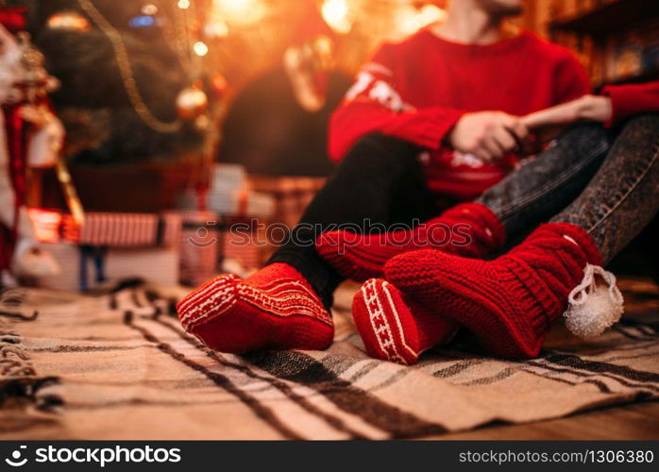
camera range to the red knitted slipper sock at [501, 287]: 78.6 centimetres
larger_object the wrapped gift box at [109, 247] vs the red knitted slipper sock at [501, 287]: the wrapped gift box
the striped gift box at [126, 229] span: 27.5 centimetres
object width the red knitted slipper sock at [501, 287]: 12.0 centimetres
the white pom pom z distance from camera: 82.5 centimetres
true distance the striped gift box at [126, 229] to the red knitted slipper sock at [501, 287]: 104.3 centimetres
